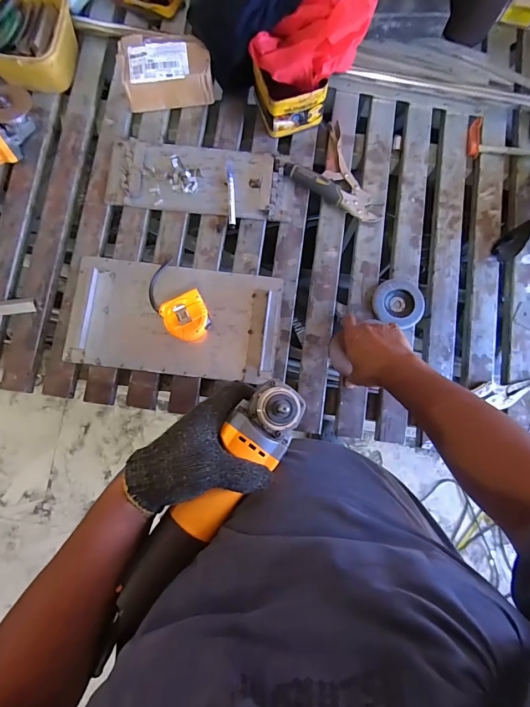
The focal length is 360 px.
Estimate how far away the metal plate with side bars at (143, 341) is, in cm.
67.0
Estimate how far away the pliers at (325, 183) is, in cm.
70.1
